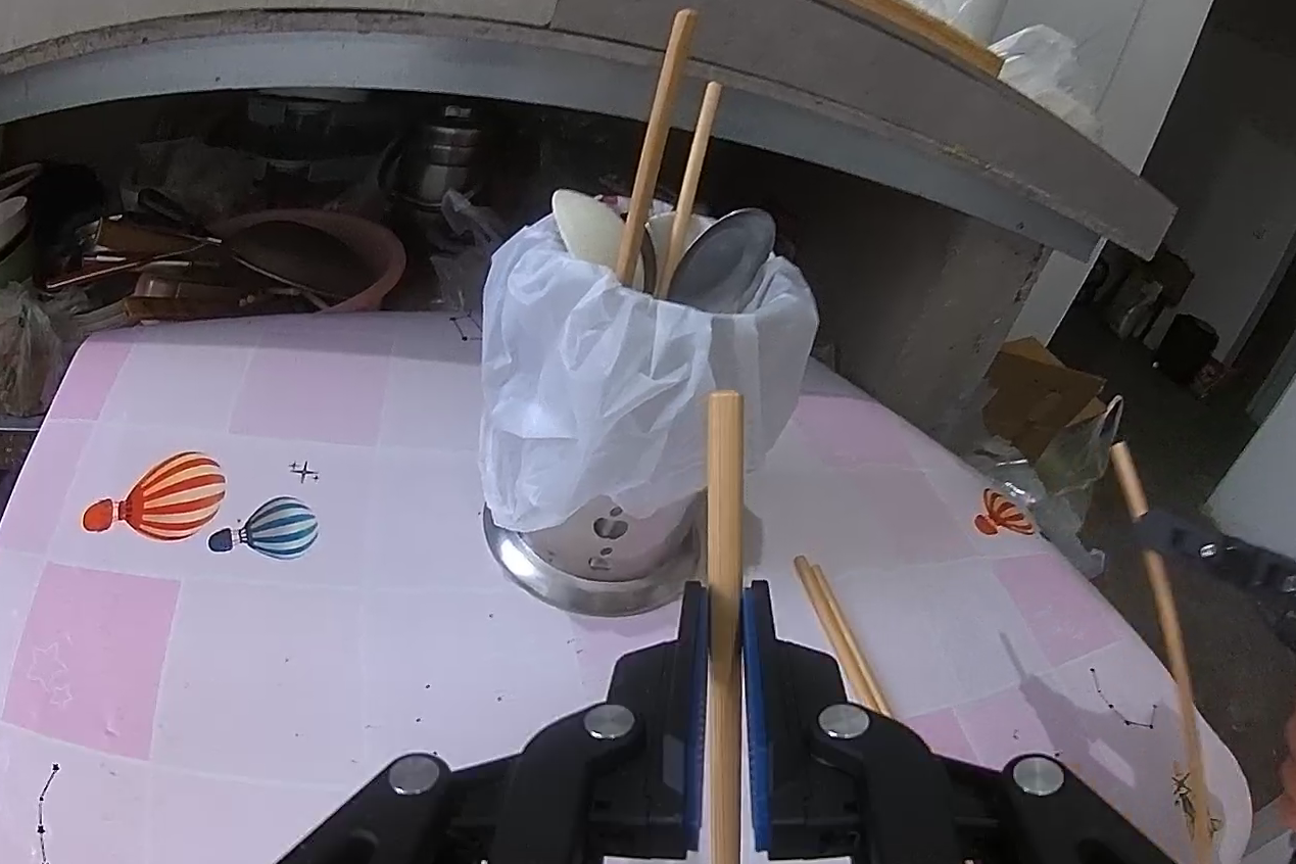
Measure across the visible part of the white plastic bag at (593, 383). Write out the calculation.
Real span ≈ 13.0 cm
Endpoints: (482, 364), (788, 417)
Apparent span = √((788 - 482)² + (417 - 364)²) = 311 px
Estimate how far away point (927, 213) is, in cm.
53.6
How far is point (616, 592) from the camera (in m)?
0.30
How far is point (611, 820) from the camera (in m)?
0.07
